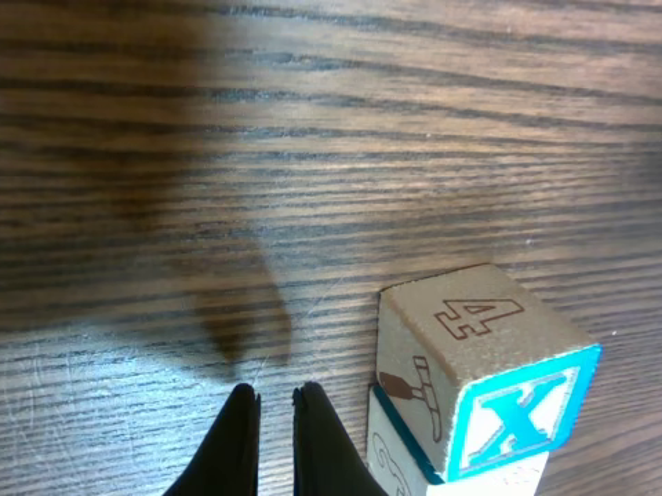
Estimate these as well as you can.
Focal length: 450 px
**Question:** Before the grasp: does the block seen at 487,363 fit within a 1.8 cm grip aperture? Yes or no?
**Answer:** no

